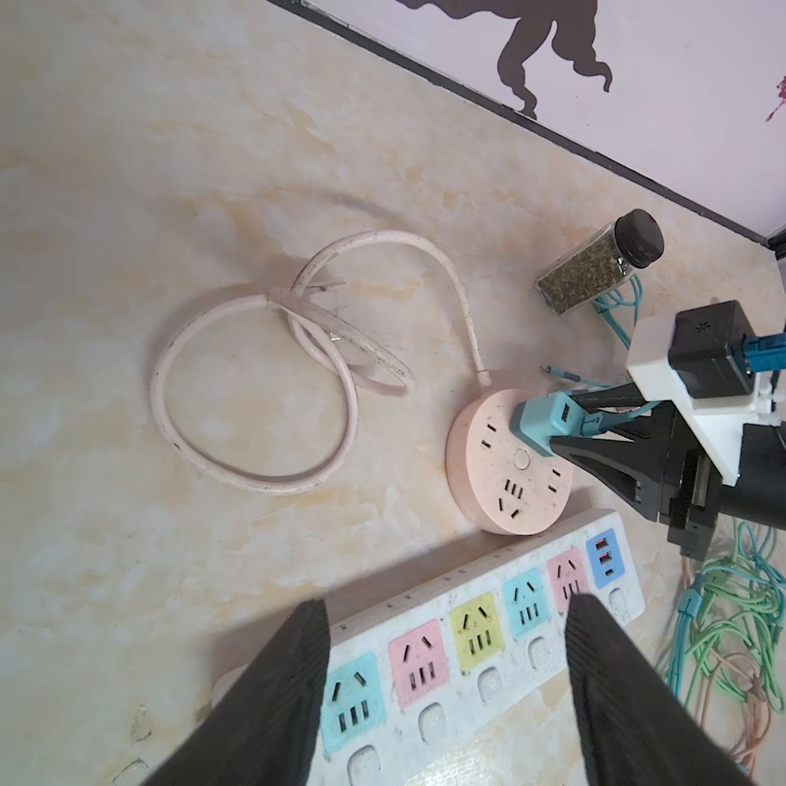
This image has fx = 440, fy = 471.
Prompt: As a shutter curtain closes across the frame starting from the left, which is hidden last, the spice jar @ (628,243) or the power strip @ (453,650)?
Response: The spice jar

Prompt: Ranking the objects by how close they appear to the image's bottom edge, closest first, does the spice jar @ (628,243) rank above the power strip @ (453,650)?
Response: No

Prompt: If the power strip @ (453,650) tows the spice jar @ (628,243) behind it, which way is the pair heading in the image, right or left?
Response: Left

Prompt: A horizontal line sweeps up the photo from the bottom edge. Which of the power strip @ (453,650) or the spice jar @ (628,243) does it touch first?
Response: The power strip

